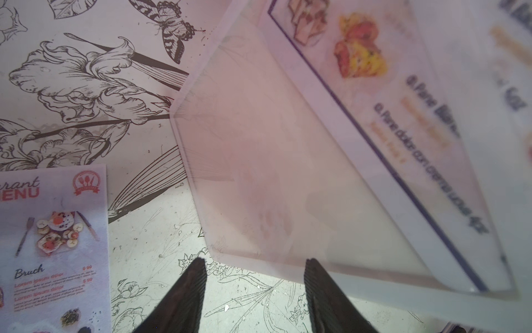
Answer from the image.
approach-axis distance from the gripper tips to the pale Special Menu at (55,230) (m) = 0.058
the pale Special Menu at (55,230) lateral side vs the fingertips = left
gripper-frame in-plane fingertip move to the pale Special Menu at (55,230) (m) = left: 0.177, down: 0.035
